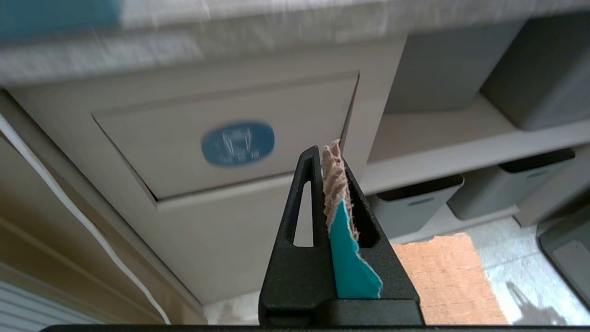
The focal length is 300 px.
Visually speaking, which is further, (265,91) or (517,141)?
(517,141)

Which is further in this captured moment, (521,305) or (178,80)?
(521,305)

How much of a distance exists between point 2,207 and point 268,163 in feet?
1.011

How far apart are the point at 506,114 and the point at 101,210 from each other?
0.910m

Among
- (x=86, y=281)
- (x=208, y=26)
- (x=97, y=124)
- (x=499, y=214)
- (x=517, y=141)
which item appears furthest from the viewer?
(x=499, y=214)

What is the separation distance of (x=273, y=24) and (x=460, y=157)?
618mm

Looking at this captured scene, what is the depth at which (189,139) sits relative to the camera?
36.8 centimetres

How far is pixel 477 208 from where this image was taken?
970mm

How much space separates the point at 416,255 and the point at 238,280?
29.67 inches

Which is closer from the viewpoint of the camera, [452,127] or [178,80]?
[178,80]

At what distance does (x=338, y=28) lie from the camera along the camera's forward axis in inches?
10.35

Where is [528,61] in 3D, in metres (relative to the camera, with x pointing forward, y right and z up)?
(0.676, 0.534, 0.250)

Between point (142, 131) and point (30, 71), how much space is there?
123 mm

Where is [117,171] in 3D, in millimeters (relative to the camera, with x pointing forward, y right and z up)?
(366, -219, -1)

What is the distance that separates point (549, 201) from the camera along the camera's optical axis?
958mm

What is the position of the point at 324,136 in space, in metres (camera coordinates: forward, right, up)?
(0.450, 0.044, 0.051)

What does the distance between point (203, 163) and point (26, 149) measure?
0.653 ft

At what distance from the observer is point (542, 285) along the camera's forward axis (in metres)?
0.957

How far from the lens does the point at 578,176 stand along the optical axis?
85.6 cm

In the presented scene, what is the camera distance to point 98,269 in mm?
451

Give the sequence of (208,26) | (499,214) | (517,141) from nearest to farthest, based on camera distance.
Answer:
1. (208,26)
2. (517,141)
3. (499,214)

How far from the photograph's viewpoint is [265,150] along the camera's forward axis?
43.5 centimetres

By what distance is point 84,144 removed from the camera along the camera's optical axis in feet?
1.053
